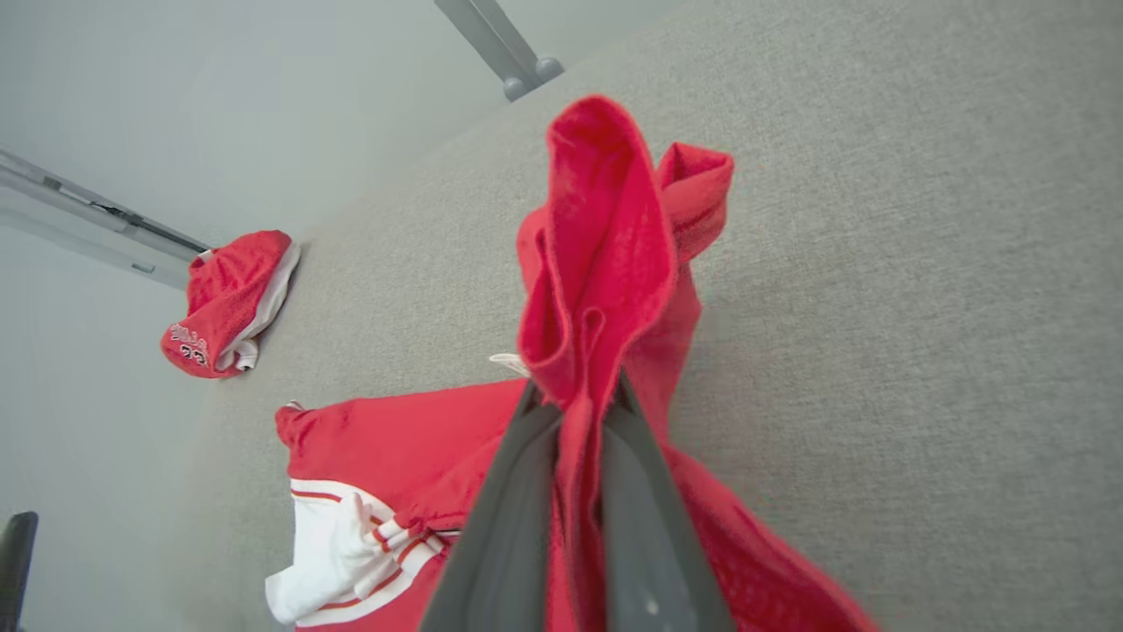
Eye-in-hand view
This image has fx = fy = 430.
How much does the garment @ (x=239, y=273) measure along its longest side in cm? Answer: 19.6 centimetres.
how far away is the garment @ (x=239, y=273) from the camera in this shot
Report lengths in cm. Answer: 50.7 centimetres.
